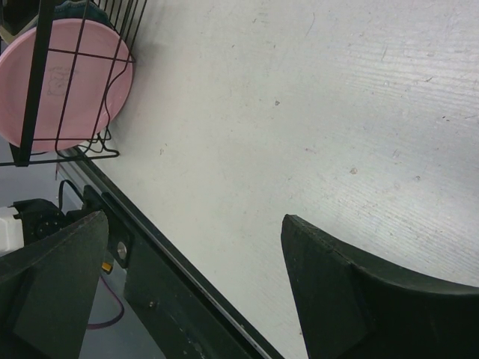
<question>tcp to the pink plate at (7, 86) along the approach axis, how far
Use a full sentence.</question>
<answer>Only counting the approach direction, the pink plate at (7, 86) is forward of the fingertip plane by 9.2 in.</answer>
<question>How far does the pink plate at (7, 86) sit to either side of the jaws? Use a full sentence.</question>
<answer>For the fingers to line up with the pink plate at (7, 86), the hand should shift 8.5 in left.</answer>
